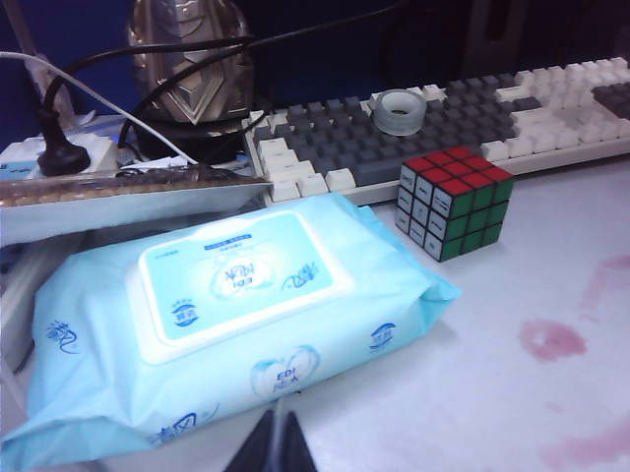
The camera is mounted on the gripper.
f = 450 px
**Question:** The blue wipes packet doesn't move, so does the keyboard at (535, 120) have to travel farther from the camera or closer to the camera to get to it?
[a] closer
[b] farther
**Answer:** a

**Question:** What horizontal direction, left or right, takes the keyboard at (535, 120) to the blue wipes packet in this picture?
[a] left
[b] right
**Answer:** a

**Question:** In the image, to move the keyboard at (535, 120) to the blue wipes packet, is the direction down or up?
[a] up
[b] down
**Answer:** b

